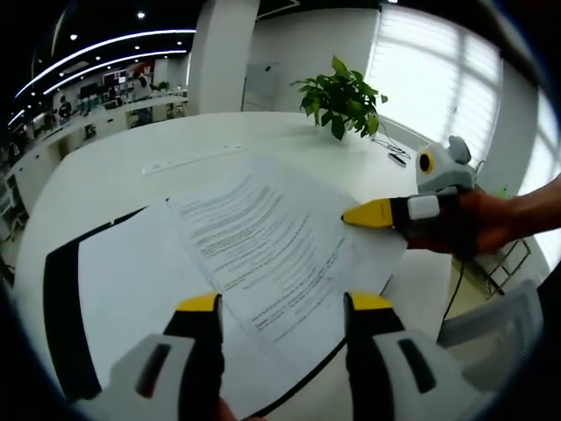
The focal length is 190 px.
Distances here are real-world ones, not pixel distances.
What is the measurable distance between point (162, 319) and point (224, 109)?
9.773ft

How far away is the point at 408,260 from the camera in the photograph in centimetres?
25.0

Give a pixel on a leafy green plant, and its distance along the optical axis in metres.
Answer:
[342, 92], 0.610 metres

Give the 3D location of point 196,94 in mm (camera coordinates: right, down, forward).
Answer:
(-1248, -1686, 2078)

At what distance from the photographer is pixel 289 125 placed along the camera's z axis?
0.84 meters

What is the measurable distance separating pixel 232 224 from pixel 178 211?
8.7cm

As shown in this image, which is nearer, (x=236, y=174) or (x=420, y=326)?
(x=420, y=326)

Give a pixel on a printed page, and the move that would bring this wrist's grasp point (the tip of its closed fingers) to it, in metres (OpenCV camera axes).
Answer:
(264, 238), offset (-0.027, -0.024, 0.117)

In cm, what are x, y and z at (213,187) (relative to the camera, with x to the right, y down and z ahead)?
(-12.1, -4.1, 30.5)

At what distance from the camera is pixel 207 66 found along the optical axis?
70.74 inches

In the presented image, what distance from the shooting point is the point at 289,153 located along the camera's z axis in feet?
1.68

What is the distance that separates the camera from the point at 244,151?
1.570ft

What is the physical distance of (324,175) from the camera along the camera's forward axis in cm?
43.4

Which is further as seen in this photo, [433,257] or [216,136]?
[216,136]

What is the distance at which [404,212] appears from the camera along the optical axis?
147 mm

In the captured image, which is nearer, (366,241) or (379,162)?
(366,241)

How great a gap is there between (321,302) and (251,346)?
8.3cm

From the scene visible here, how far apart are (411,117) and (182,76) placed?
6957mm

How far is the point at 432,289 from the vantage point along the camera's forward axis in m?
0.20
